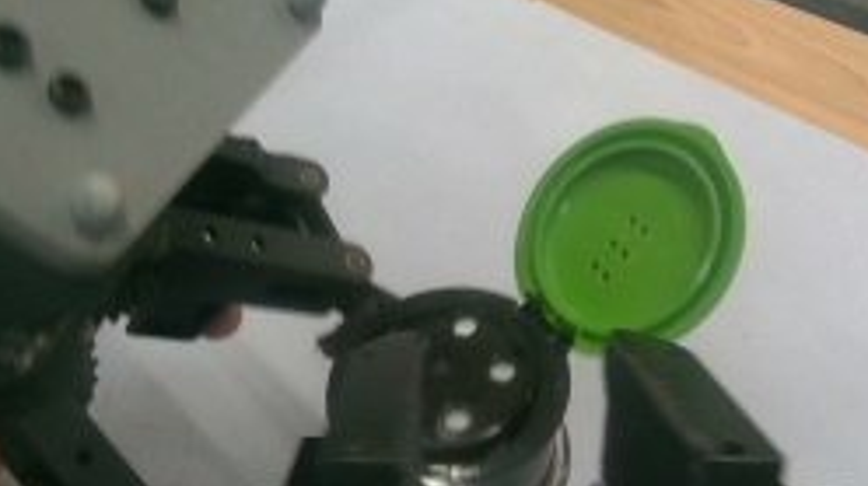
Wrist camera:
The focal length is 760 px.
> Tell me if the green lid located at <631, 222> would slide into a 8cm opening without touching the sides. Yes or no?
Yes
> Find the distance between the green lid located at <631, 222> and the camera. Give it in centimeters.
Approximately 12.9cm
